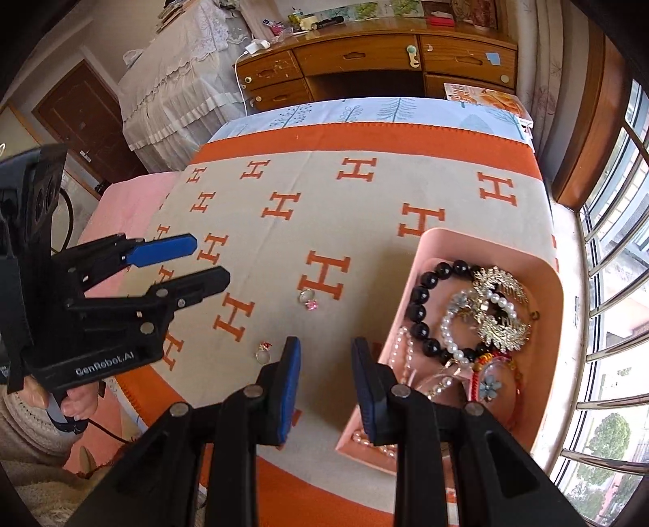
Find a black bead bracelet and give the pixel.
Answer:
(421,308)

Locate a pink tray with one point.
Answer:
(556, 320)

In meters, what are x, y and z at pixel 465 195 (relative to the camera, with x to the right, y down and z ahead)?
(0.153, -0.092, 0.230)

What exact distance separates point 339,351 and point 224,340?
0.419 feet

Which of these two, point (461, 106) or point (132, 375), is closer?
point (132, 375)

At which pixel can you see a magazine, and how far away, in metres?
(486, 97), 0.436 metres

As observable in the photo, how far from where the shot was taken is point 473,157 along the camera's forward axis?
246 millimetres

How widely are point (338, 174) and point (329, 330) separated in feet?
0.65

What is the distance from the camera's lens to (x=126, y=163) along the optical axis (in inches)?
74.28

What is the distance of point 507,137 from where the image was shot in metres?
0.25

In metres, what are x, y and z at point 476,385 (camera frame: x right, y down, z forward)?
(0.101, 0.070, 0.131)

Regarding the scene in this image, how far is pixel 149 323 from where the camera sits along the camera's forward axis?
0.303 feet

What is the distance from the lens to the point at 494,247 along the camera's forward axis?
0.16 metres

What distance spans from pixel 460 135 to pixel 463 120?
0.06 meters

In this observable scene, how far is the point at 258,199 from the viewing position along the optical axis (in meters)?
0.32

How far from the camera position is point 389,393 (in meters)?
0.08

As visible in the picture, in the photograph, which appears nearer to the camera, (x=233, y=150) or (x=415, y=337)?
(x=415, y=337)

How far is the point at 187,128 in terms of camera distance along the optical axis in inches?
45.86

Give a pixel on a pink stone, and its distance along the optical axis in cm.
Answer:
(308,299), 23.6 cm

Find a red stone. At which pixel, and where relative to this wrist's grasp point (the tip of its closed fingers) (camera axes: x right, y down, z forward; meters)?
(264,352), offset (-0.060, 0.034, 0.098)

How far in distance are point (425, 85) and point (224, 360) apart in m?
1.00

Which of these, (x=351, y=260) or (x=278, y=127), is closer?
(x=351, y=260)
